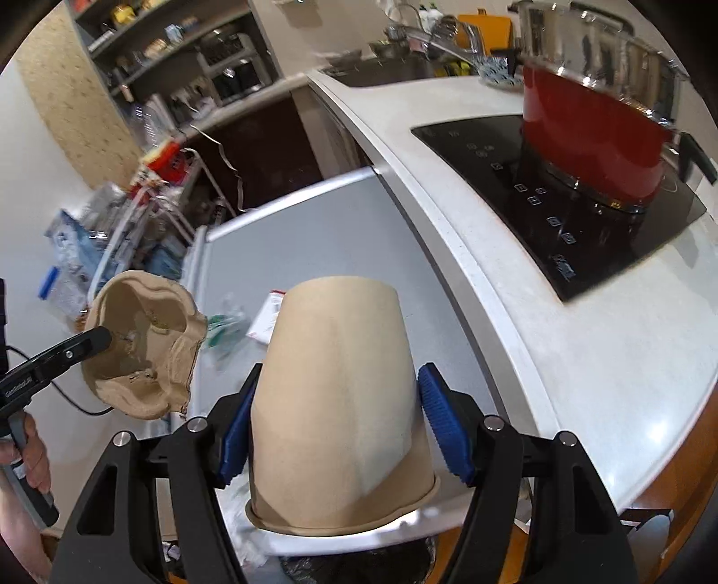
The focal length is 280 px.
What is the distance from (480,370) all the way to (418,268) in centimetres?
14.8

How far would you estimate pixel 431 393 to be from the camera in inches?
3.68

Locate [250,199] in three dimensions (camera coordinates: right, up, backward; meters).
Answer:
(-0.528, 0.567, -1.388)

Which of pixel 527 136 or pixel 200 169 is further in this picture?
pixel 200 169

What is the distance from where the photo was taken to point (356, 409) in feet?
0.267

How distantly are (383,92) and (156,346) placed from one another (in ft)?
1.923

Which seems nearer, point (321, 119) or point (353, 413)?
point (353, 413)

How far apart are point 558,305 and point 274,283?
34.7 cm

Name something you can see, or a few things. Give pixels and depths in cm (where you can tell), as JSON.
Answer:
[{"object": "red pot", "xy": [593, 130]}, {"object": "white counter", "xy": [516, 315], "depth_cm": 15.2}, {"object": "upside-down tan paper cup", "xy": [337, 404], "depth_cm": 8.1}, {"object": "black cooktop", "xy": [597, 216]}]

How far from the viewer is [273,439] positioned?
77 mm

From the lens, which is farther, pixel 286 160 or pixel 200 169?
pixel 286 160

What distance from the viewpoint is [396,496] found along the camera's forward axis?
7.2 centimetres

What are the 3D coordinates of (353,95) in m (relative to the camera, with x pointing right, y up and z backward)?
(0.016, 0.438, -0.468)

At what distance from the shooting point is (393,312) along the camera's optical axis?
0.111m

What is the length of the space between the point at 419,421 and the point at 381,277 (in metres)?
0.261

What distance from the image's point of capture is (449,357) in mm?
266

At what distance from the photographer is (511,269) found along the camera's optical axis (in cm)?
17.0

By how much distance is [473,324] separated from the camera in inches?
7.46
